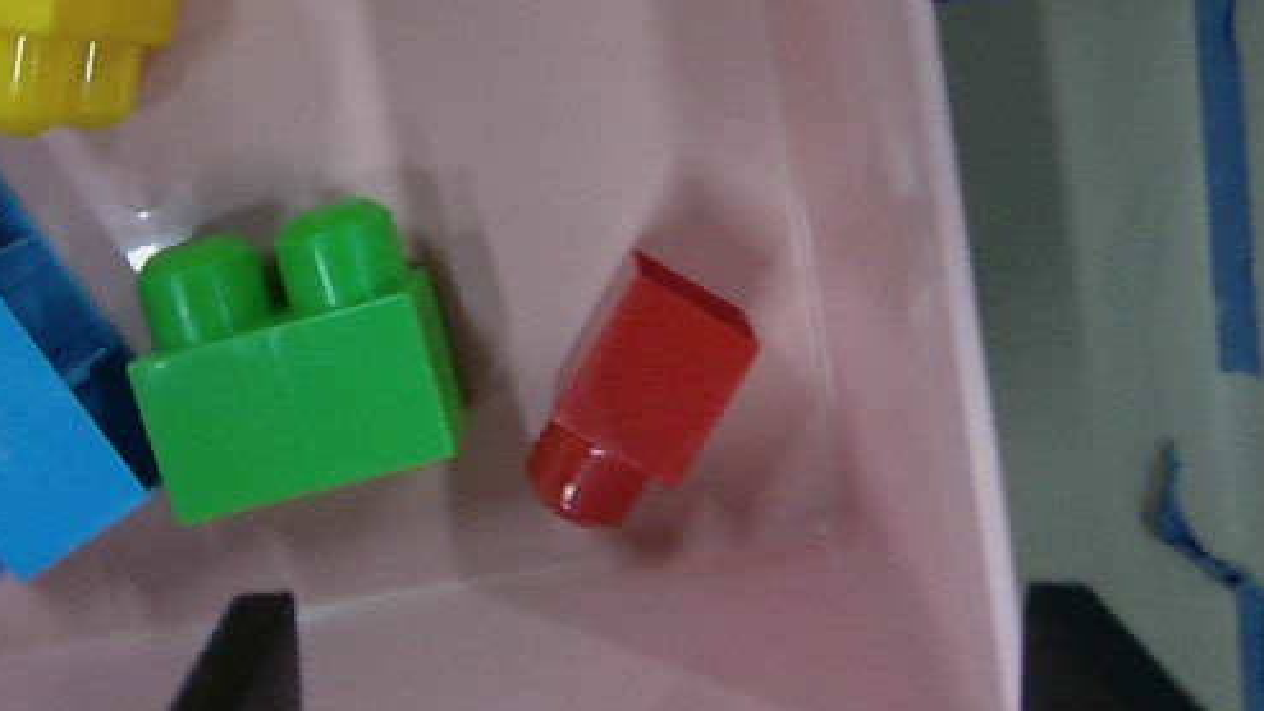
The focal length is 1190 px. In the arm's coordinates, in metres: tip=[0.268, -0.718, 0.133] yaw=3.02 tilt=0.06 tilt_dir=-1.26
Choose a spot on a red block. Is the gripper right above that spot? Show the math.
Red block: at (648, 395)
Going straight down, the gripper lands at: (633, 417)
Error right in the picture: about 0.004 m
Error up in the picture: about 0.006 m
Picture right, in the arm's axes = (cos(yaw), sin(yaw)) = (cos(3.02), sin(3.02)) = (-0.993, 0.121)
Picture up, in the arm's axes = (-sin(yaw), cos(yaw)) = (-0.121, -0.993)
Move = error right * picture right + error up * picture up = 0.004 * (-0.993, 0.121) + 0.006 * (-0.121, -0.993) = (-0.005, -0.005) m
New position = tip + move = (0.268, -0.718) + (-0.005, -0.005) = (0.263, -0.723) m
Length of the move = sqrt((-0.005)^2 + (-0.005)^2) = 0.007 m
Lined up (within 0.02 m)? 0.007 < 0.02, so yes
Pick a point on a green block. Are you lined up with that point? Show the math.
Green block: at (272, 402)
Going straight down, the gripper lands at: (633, 417)
Error right in the picture: about -0.077 m
Error up in the picture: about 0.007 m
Picture right, in the arm's axes = (cos(yaw), sin(yaw)) = (cos(3.02), sin(3.02)) = (-0.993, 0.121)
Picture up, in the arm's axes = (-sin(yaw), cos(yaw)) = (-0.121, -0.993)
Move = error right * picture right + error up * picture up = -0.077 * (-0.993, 0.121) + 0.007 * (-0.121, -0.993) = (0.076, -0.016) m
New position = tip + move = (0.268, -0.718) + (0.076, -0.016) = (0.344, -0.734) m
Length of the move = sqrt(0.076^2 + (-0.016)^2) = 0.078 m
Lined up (within 0.02 m)? 0.078 >= 0.02, so no
